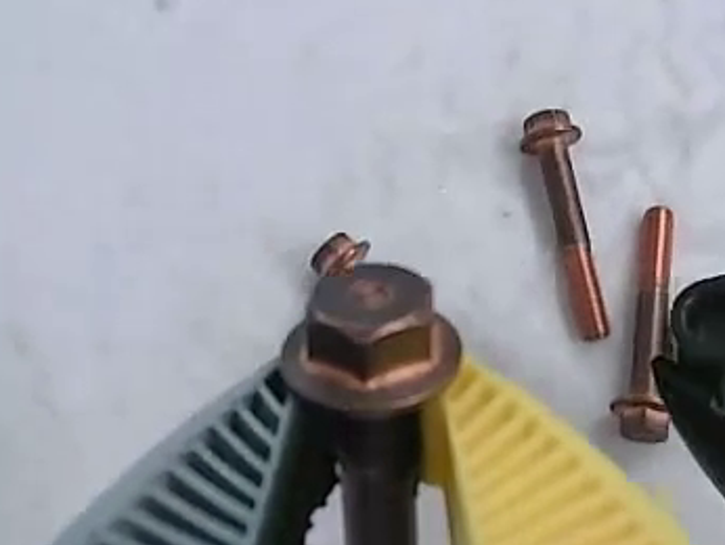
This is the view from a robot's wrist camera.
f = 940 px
depth to the copper bolt seen at <369, 334>	0.11 meters
range delta the surface at <70, 351> minus the surface at <495, 504>	0.22 meters
which farther the surface at <631, 460> vs the surface at <239, 124>	The surface at <239, 124>
estimated depth of the surface at <472, 93>	0.34 meters
